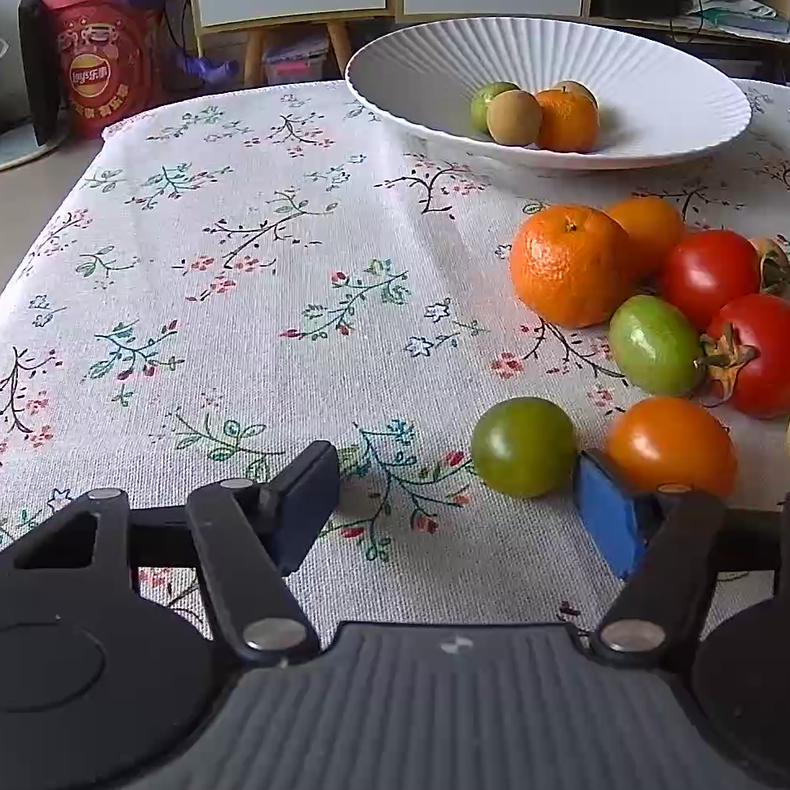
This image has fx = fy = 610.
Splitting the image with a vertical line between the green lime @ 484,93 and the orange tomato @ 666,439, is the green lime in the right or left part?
Left.
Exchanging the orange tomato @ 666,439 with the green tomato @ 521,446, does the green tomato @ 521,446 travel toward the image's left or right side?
Right.
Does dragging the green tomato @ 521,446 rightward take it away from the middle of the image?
Yes.
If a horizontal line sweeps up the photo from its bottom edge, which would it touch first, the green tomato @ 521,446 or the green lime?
The green tomato.
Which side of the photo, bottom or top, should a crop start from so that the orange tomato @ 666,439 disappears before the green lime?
Bottom.
